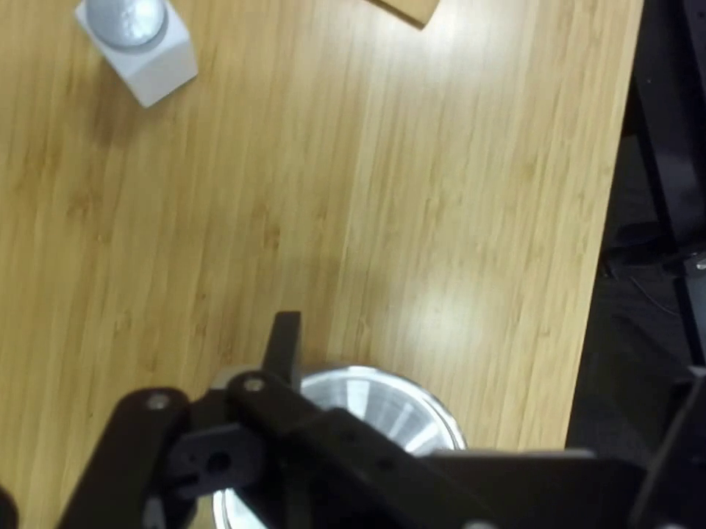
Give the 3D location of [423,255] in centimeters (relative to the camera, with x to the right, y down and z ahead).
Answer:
(4.0, -0.5, 30.6)

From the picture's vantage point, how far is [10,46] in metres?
0.267

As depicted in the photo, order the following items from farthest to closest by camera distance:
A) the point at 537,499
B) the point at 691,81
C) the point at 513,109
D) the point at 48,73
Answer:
1. the point at 691,81
2. the point at 513,109
3. the point at 48,73
4. the point at 537,499

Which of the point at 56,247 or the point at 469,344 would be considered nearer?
the point at 56,247

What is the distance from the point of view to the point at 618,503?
0.085 meters

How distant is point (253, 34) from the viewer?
11.16 inches

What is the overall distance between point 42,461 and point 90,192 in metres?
0.143

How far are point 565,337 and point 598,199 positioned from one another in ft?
0.277

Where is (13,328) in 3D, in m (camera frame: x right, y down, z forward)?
(-0.174, 0.033, 0.277)

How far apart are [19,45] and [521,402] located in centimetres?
33.1

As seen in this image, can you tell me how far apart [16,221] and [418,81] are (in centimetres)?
22.3

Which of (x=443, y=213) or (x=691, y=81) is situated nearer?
(x=443, y=213)

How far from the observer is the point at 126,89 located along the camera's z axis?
27.6 centimetres

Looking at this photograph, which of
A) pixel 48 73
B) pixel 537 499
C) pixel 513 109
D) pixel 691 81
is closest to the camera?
pixel 537 499

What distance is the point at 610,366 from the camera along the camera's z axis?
0.151m

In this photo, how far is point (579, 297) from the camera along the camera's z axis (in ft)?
1.059

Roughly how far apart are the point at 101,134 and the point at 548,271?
257mm

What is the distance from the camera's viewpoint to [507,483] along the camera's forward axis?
0.291 ft

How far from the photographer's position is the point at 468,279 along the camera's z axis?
0.311 meters

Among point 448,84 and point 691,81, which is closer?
point 448,84

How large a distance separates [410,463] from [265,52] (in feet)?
0.827

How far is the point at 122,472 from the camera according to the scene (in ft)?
0.289

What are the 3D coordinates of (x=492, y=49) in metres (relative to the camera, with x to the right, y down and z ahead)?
(0.078, -0.121, 0.305)
